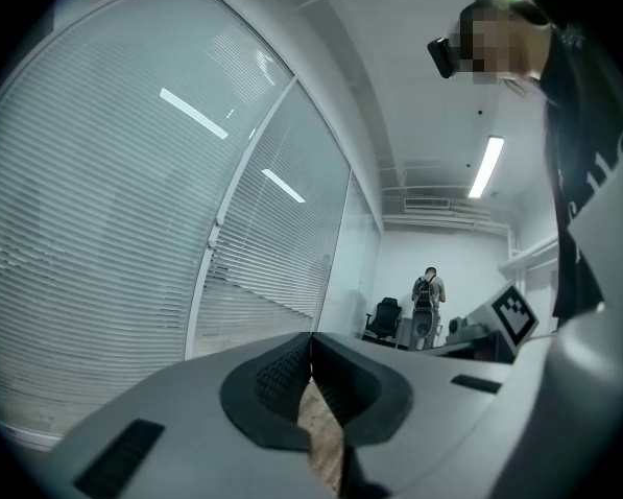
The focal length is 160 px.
Q: Is the distance from the camera to the person @ (438,287) greater than the distance to point (317,325)? (yes/no)
A: Yes.
Q: Point (326,239) vs point (182,334): how much deeper into the scene is the first?
A: About 0.92 m.
Q: Who's farther from the camera here, point (375,272) or point (170,238)?
A: Point (375,272).
